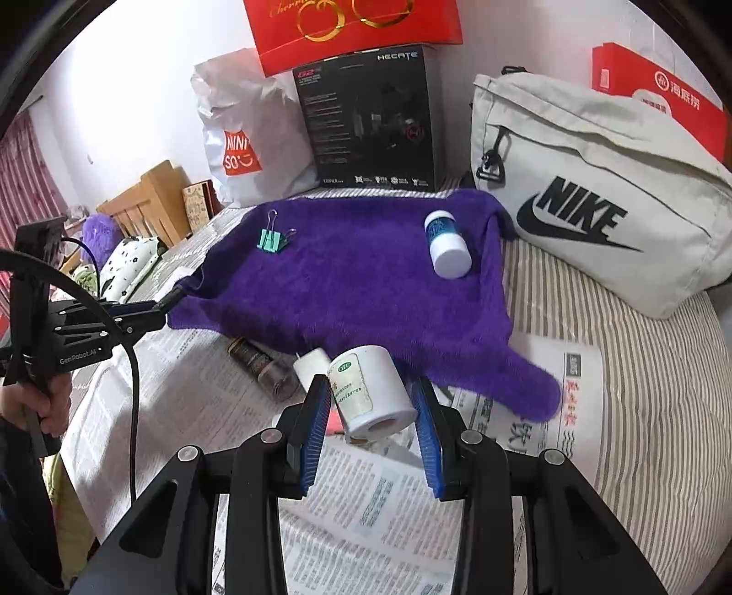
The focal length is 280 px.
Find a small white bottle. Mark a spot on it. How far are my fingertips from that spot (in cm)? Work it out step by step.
Where the fingertips would meet: at (374, 389), depth: about 12.9 cm
Small white bottle: at (451, 259), depth: about 24.2 cm
Forward = object depth - fingertip depth = 24.2 - 12.9 = 11.3 cm
Right of the fingertips: about 7.0 cm
Down from the fingertips: about -8.3 cm
Total distance = sqrt(forward^2 + right^2 + down^2) = sqrt(11.3^2 + 7.0^2 + (-8.3)^2) = 15.7 cm
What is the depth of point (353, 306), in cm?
25.4
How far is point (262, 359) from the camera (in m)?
0.219
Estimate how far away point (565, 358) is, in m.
0.178
